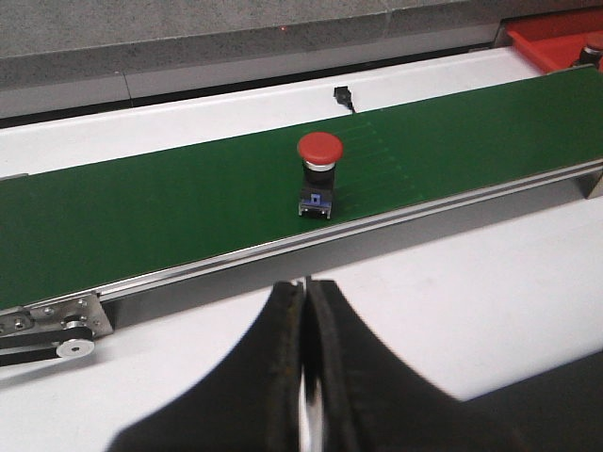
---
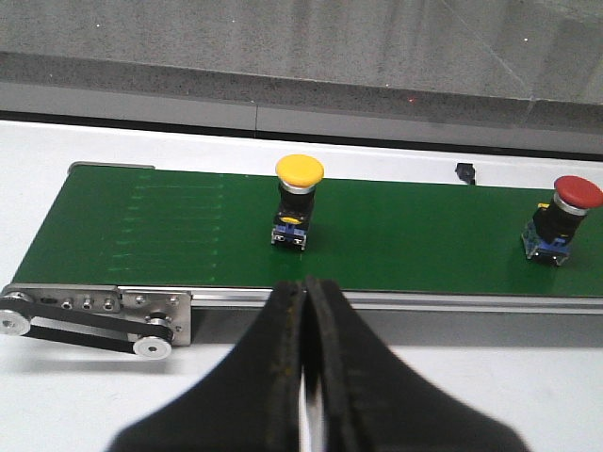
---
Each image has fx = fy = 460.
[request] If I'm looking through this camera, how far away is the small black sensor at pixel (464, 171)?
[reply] Close to 0.626 m.
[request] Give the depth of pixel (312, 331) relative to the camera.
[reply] Approximately 0.105 m.
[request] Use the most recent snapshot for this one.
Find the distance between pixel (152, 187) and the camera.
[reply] 0.434 m from the camera.
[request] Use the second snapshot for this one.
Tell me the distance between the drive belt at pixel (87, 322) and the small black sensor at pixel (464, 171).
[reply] roughly 0.493 m
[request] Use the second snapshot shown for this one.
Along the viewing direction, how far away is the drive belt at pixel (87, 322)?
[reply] Roughly 0.327 m from the viewpoint.
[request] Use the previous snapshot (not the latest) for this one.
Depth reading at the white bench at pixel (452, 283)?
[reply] The depth is 0.462 m.
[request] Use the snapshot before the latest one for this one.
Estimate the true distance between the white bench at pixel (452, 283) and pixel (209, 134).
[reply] 0.352 m or so.
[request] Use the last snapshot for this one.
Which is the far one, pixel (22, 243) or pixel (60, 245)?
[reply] It's pixel (22, 243).
